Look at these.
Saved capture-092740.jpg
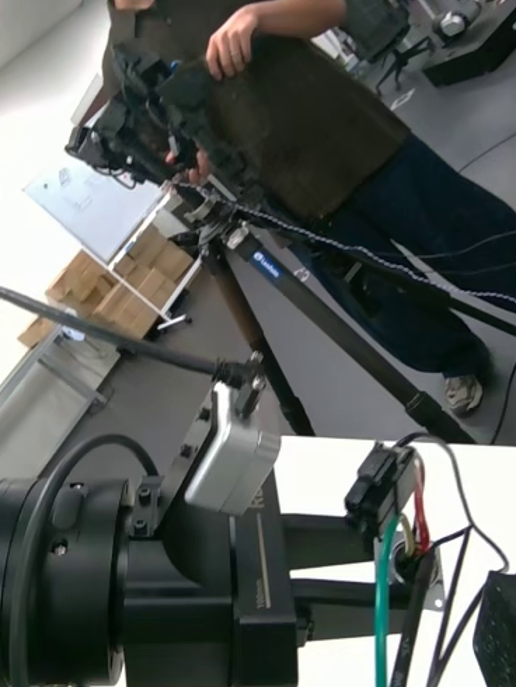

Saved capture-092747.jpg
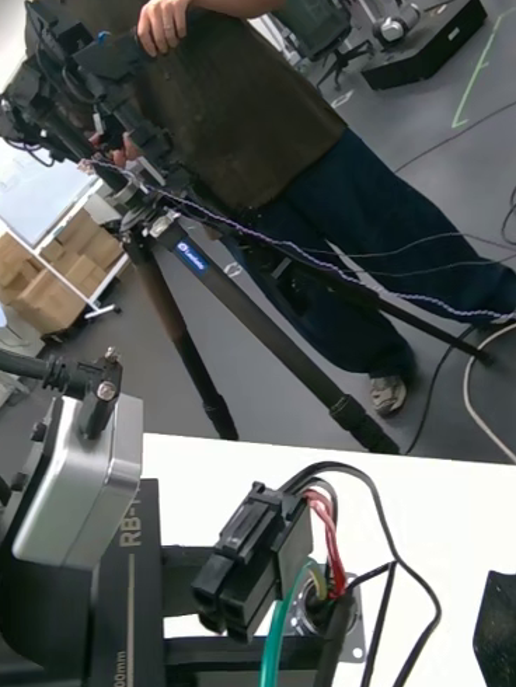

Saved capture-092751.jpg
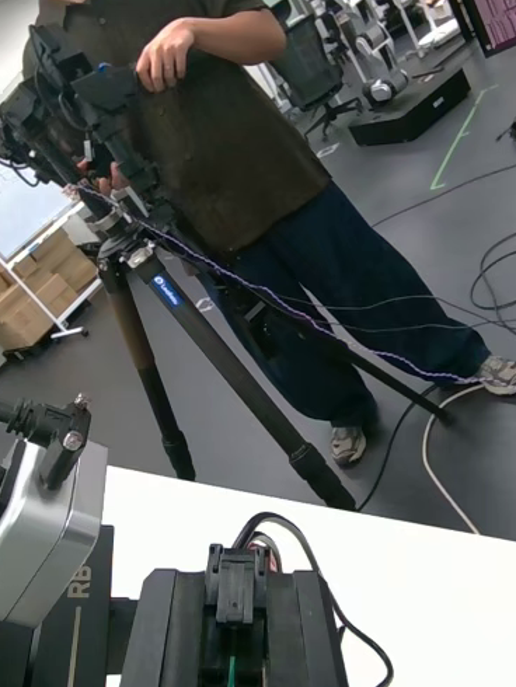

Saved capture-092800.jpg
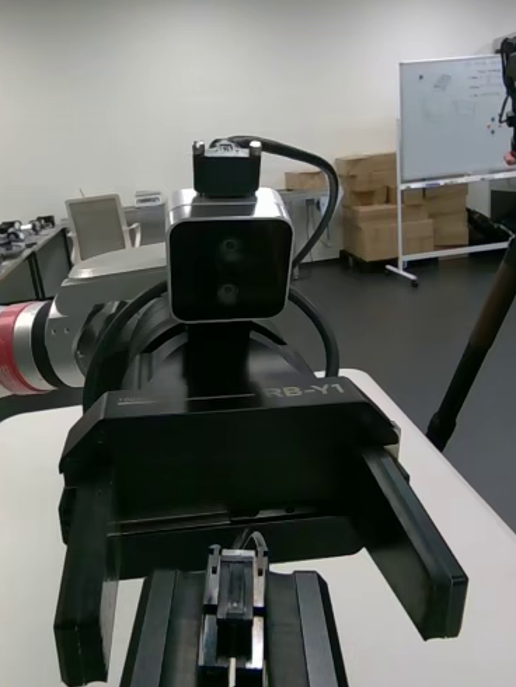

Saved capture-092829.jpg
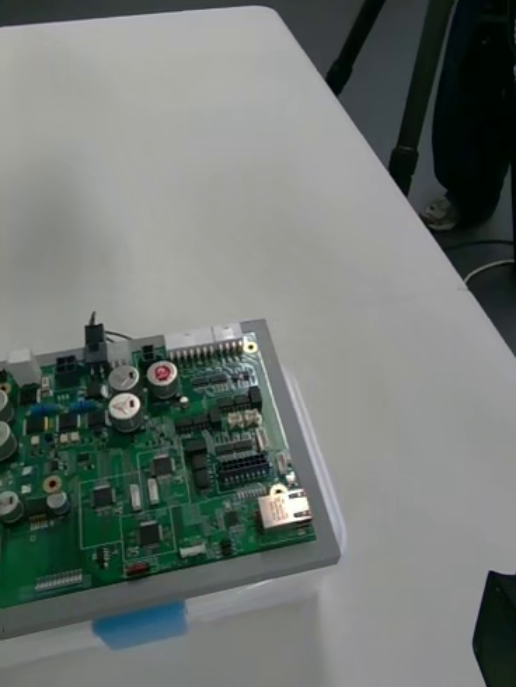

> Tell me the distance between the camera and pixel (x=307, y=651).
about 0.380 m
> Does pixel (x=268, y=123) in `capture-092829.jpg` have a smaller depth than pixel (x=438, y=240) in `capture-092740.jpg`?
yes
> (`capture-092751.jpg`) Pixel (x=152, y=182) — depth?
about 0.802 m
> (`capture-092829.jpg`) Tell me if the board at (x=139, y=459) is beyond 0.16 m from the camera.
yes
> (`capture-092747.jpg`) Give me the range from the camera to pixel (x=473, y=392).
about 1.547 m
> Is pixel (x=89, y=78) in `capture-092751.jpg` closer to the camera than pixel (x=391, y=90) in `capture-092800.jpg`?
yes
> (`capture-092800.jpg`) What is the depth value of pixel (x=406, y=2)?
about 4.663 m
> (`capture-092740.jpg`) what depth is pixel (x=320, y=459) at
about 0.825 m
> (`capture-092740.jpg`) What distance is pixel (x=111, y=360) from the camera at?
about 5.269 m
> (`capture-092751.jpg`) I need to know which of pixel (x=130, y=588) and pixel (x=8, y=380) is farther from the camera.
pixel (x=8, y=380)
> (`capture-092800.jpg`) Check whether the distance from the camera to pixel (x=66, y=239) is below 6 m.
yes
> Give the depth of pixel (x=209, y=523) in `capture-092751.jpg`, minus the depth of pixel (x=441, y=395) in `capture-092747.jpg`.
-0.905 m
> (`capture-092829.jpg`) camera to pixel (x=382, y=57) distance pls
about 2.690 m
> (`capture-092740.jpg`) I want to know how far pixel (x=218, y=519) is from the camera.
about 0.249 m
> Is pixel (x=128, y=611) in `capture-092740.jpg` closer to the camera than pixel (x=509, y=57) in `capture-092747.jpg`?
yes
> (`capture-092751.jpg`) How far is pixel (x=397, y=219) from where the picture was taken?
about 2.814 m
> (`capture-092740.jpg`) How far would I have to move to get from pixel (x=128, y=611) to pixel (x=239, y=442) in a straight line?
about 0.083 m
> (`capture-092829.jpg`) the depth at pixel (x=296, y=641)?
about 0.383 m
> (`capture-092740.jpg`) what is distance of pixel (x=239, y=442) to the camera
about 0.200 m
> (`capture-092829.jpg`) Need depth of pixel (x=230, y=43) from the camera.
about 1.018 m
